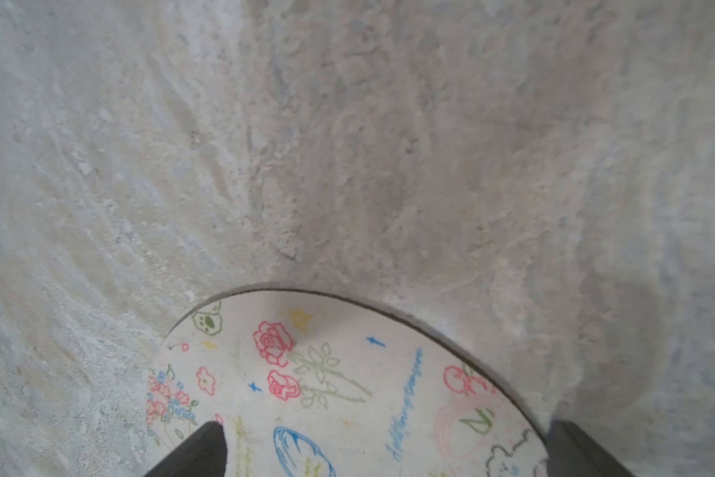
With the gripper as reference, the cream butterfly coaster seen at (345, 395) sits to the left.
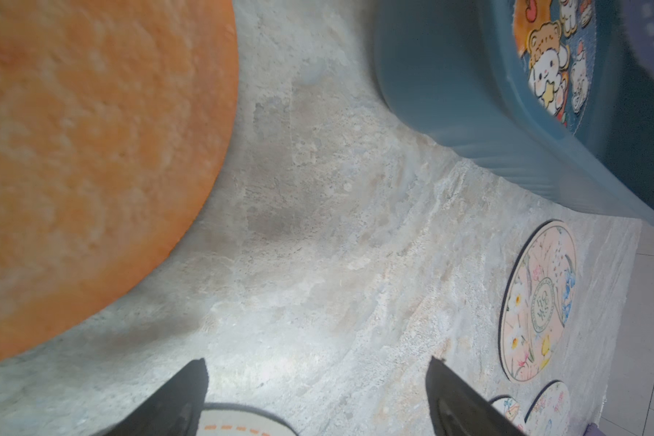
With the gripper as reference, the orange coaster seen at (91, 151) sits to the left.
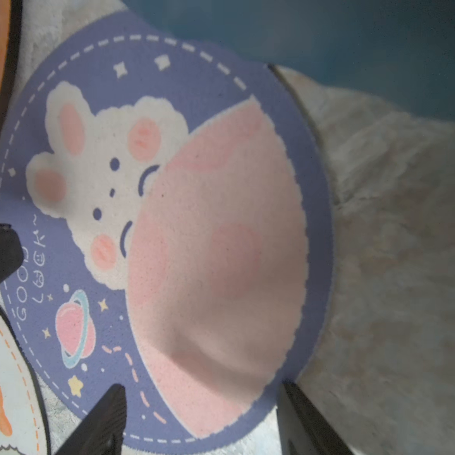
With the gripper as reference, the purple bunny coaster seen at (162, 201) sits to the left.
